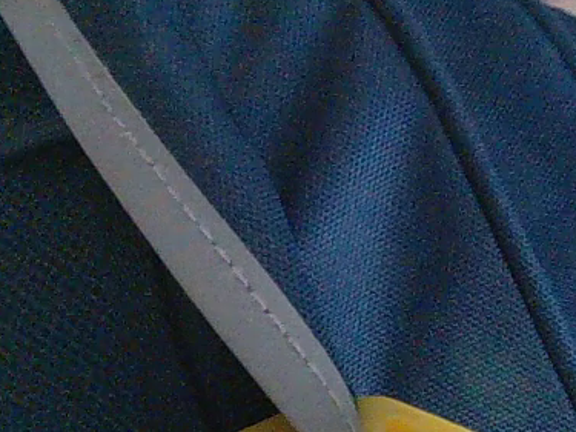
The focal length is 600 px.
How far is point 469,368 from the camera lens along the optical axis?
98 mm

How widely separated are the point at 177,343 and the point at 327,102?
4.6cm

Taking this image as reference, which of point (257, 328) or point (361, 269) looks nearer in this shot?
point (257, 328)

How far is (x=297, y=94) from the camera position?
0.10 metres

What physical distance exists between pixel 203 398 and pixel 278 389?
1.9 centimetres

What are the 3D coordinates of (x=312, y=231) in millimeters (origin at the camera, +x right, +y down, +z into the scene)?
(4, 2, 92)

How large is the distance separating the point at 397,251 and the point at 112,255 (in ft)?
0.15

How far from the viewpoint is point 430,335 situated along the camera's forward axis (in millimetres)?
98

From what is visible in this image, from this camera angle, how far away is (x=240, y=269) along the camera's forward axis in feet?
0.23

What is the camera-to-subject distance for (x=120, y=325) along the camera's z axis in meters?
0.09

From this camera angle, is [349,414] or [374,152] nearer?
[349,414]

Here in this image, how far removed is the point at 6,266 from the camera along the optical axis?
8.6cm

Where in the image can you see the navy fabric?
(489, 219)

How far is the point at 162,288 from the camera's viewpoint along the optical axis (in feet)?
0.28

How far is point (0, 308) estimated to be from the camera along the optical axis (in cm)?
8.6

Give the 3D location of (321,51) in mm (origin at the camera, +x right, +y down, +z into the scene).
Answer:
(6, -29, 104)

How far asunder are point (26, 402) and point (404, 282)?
0.06 metres
